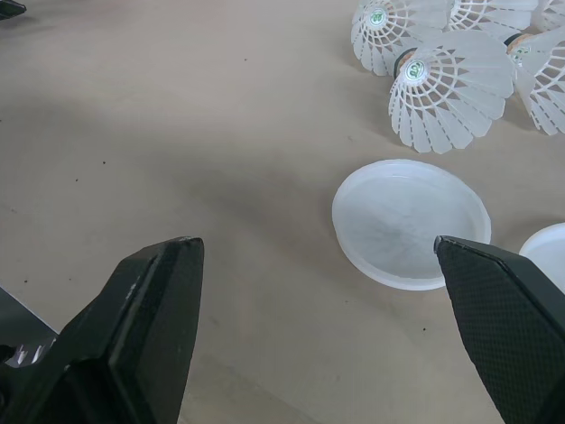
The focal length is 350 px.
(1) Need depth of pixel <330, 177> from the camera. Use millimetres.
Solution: 179 millimetres.
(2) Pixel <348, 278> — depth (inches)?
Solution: 5.6 inches.
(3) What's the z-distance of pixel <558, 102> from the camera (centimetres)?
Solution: 19.8 centimetres.
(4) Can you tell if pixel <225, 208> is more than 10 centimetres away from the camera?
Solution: Yes.
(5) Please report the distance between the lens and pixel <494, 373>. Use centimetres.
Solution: 7.3 centimetres.
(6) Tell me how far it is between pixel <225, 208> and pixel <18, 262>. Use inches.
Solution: 3.9 inches.
